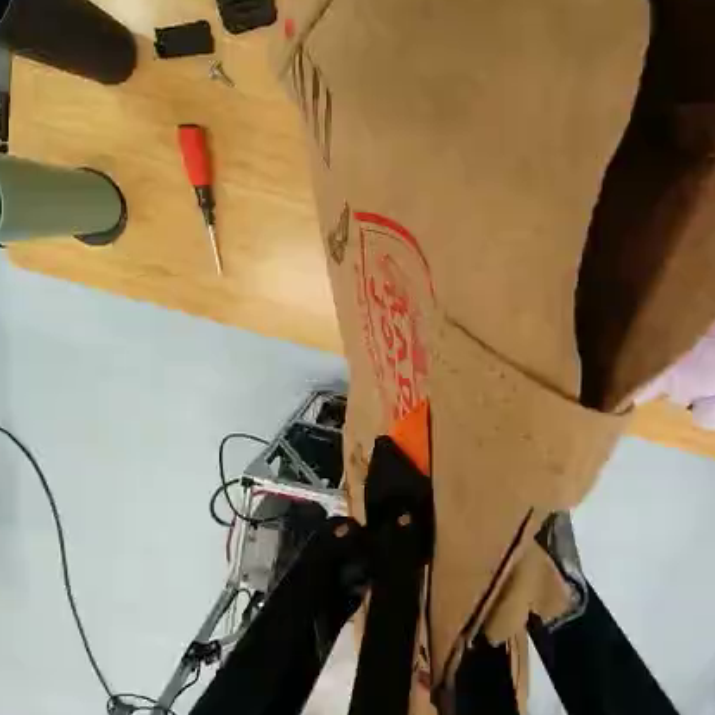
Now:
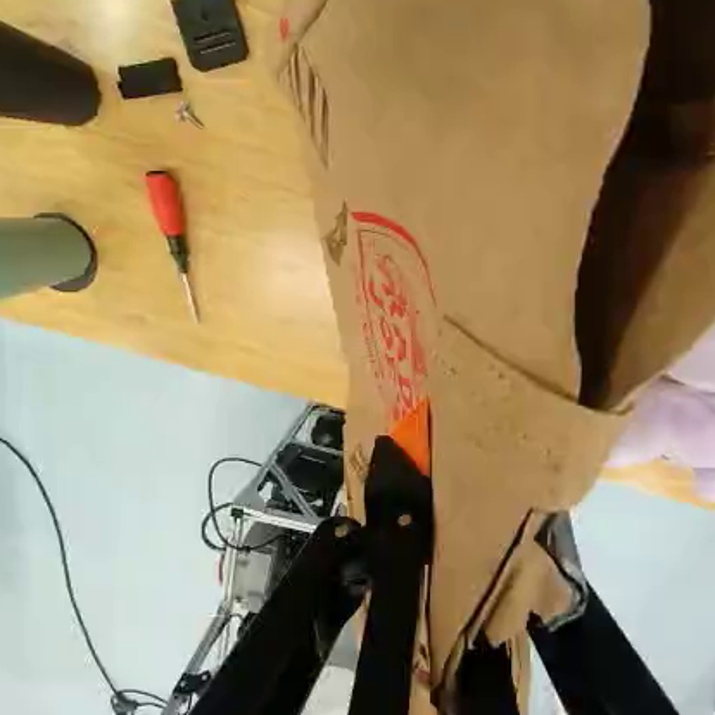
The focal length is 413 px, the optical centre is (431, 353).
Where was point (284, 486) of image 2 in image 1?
[293, 459]
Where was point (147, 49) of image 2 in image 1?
[183, 12]
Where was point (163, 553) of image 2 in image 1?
[164, 547]
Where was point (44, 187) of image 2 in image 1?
[78, 143]
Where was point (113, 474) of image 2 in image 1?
[115, 465]
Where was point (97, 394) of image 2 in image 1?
[102, 384]
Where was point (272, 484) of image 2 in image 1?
[281, 458]
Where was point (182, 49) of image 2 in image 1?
[215, 12]
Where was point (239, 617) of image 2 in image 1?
[247, 594]
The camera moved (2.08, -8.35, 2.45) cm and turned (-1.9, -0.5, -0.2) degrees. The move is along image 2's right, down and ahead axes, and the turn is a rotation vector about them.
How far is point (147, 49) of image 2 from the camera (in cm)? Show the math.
Match in image 1: (183, 12)
Lens distortion: too large to triangulate
Depth by eye ≈ 41.7 cm
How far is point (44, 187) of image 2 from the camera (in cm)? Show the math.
Match in image 1: (78, 143)
Lens distortion: too large to triangulate
Depth by eye ≈ 46.3 cm
